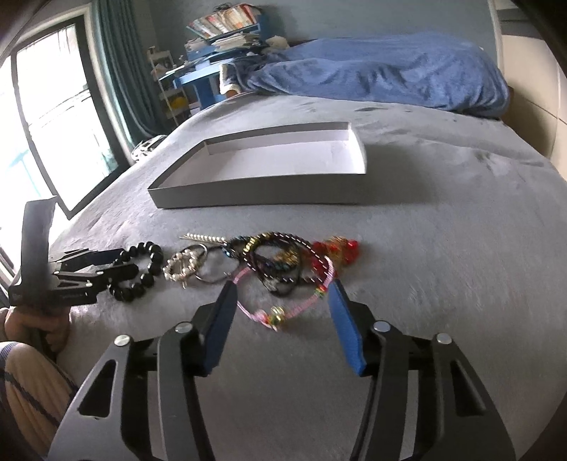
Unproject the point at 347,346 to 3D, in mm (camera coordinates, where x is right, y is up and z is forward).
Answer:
(27, -46, 78)

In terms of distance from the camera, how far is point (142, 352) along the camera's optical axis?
2.42 inches

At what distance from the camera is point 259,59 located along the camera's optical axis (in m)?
0.978

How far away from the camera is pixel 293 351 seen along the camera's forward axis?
0.127 meters

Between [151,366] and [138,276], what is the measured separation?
18.0 centimetres

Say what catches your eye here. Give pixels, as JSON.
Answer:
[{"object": "black beads", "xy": [142, 270]}, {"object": "pink cord bracelet", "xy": [284, 305]}, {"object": "window", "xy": [53, 117]}]

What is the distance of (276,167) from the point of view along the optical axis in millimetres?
314

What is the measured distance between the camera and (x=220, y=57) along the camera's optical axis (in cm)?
109.7

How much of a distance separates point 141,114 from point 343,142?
2.034 meters

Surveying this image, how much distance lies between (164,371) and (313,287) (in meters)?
0.128

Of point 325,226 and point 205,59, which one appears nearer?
point 325,226

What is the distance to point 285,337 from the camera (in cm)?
13.6

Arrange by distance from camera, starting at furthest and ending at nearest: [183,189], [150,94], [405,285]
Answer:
[150,94] → [183,189] → [405,285]

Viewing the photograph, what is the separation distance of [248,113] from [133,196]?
491mm

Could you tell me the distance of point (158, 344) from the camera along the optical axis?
0.061 metres

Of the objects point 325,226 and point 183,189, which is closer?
point 325,226

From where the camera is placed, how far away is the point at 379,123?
42.5 centimetres

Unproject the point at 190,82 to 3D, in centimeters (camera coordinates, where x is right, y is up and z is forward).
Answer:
(-73.7, 122.1, 135.1)
